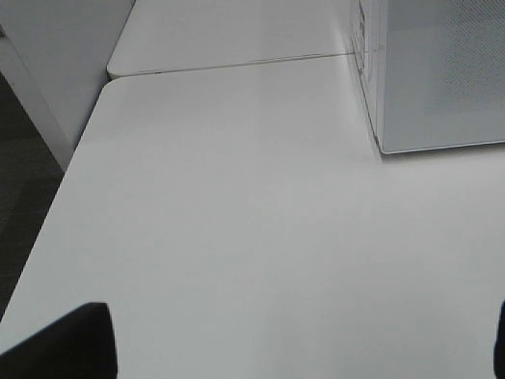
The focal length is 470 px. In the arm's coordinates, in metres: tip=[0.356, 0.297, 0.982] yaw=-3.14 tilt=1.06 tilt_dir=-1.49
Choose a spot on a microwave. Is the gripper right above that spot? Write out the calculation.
Microwave: pixel (459, 72)
Going straight down, the gripper lands: below the picture
Offset right in the picture ~ 0.127 m
Offset up in the picture ~ 0.334 m
Picture right, in the arm's axes = (cos(yaw), sin(yaw)) = (cos(-3.14), sin(-3.14)) = (-1.000, -0.002)
Picture up, in the arm's axes = (-sin(yaw), cos(yaw)) = (0.002, -1.000)
Move = offset right * picture right + offset up * picture up = 0.127 * (-1.000, -0.002) + 0.334 * (0.002, -1.000) = (-0.126, -0.334) m
Goal = tip + move = (0.356, 0.297) + (-0.126, -0.334) = (0.230, -0.037) m
Length of the move = sqrt((-0.126)**2 + (-0.334)**2) = 0.357 m
Lined up (within 0.02 m)? 0.357 >= 0.02, so no
